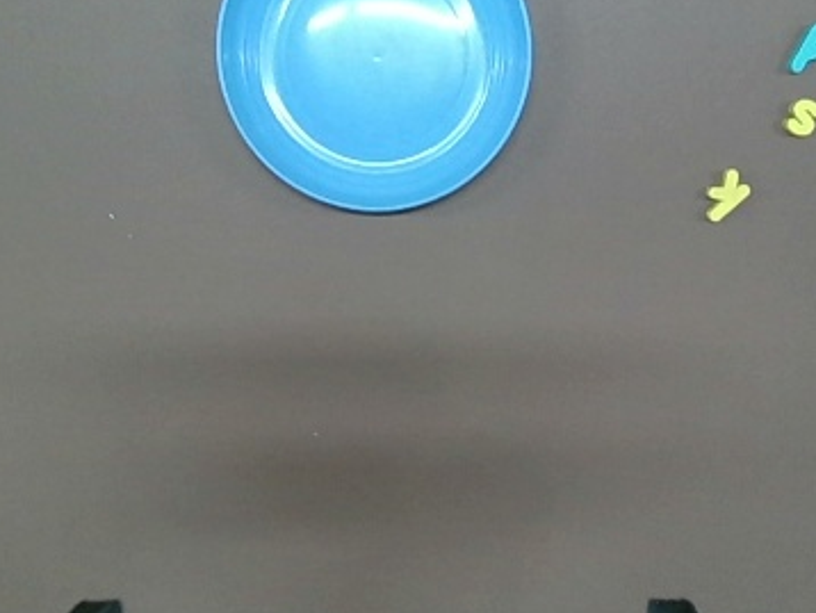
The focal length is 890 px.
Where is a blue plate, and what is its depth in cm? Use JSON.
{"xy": [374, 46], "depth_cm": 57.2}
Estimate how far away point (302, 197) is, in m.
0.59
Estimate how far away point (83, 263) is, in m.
0.59
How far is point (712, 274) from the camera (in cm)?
61.6
